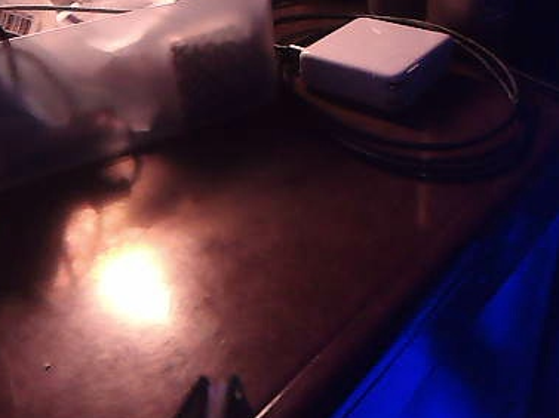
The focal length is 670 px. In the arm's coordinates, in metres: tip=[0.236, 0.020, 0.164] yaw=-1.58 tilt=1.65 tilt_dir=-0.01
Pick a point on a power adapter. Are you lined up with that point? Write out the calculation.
Power adapter: pixel (375, 62)
Where the gripper would land, going straight down: below the picture
Offset right in the picture: about 0.058 m
Offset up in the picture: about 0.336 m
Picture right, in the arm's axes = (cos(yaw), sin(yaw)) = (cos(-1.58), sin(-1.58)) = (-0.009, -1.000)
Picture up, in the arm's axes = (-sin(yaw), cos(yaw)) = (1.000, -0.009)
Move = offset right * picture right + offset up * picture up = 0.058 * (-0.009, -1.000) + 0.336 * (1.000, -0.009) = (0.335, -0.061) m
New position = tip + move = (0.236, 0.020) + (0.335, -0.061) = (0.571, -0.041) m
Distance to move = sqrt(0.335^2 + (-0.061)^2) = 0.341 m
Lined up (within 0.02 m)? 0.341 >= 0.02, so no
